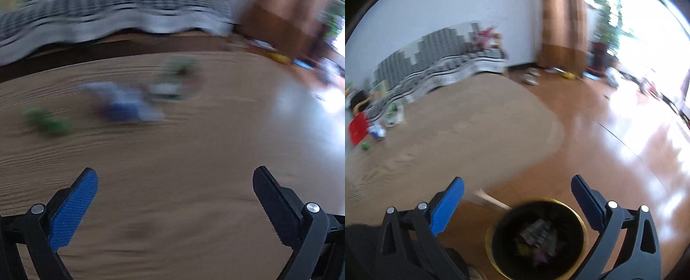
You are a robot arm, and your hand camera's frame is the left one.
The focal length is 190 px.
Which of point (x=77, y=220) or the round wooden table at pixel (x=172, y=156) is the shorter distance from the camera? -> Point (x=77, y=220) is closer to the camera.
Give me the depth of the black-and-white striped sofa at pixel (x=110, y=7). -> Around 682 millimetres.
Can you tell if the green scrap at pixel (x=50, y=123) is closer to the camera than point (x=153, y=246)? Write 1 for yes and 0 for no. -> 0
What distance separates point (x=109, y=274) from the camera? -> Maybe 156 millimetres.
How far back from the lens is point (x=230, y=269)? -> Roughly 175 millimetres.
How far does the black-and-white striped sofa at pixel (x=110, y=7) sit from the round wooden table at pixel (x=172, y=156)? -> About 798 millimetres apart.
